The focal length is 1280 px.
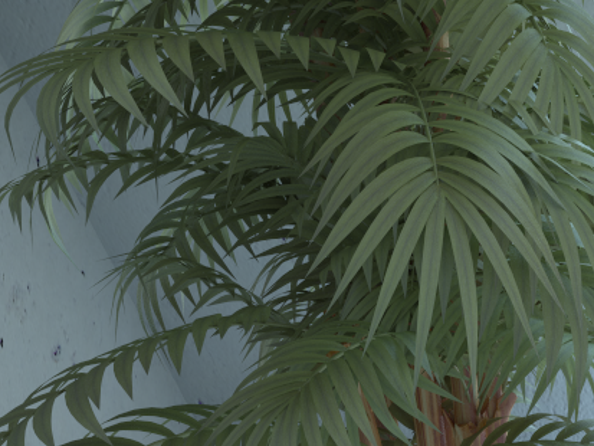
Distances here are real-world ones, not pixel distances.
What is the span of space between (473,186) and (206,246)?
0.60 metres

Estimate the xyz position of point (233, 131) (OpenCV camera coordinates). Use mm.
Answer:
(-61, -90, 1261)

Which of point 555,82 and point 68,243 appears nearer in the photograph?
point 555,82

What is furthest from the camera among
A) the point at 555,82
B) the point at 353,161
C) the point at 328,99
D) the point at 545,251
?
the point at 328,99

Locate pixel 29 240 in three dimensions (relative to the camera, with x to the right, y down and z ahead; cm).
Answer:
(-50, 3, 250)

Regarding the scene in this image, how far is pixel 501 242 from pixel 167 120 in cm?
62

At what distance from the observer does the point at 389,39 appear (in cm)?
115

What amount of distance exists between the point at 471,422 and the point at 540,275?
0.45 meters

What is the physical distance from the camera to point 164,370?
9.65 feet

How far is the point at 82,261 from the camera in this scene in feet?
8.76

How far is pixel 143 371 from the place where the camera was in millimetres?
2852

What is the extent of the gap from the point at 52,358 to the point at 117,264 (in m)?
0.31

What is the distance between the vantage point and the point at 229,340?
2852 millimetres

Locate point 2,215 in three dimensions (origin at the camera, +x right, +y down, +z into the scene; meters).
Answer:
(-0.54, -0.02, 2.43)

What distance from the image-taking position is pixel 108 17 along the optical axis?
1.42m

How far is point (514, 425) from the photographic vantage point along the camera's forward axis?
1.16 meters

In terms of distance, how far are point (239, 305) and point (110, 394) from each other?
0.32 m

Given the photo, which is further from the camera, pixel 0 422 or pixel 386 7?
pixel 386 7

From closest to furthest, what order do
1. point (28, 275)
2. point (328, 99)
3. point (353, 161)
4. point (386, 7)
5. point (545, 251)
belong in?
point (545, 251) → point (353, 161) → point (386, 7) → point (328, 99) → point (28, 275)

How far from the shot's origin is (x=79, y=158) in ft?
4.28

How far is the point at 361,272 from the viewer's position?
1081mm

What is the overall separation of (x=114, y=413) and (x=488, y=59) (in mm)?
1957

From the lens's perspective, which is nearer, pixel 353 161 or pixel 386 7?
pixel 353 161
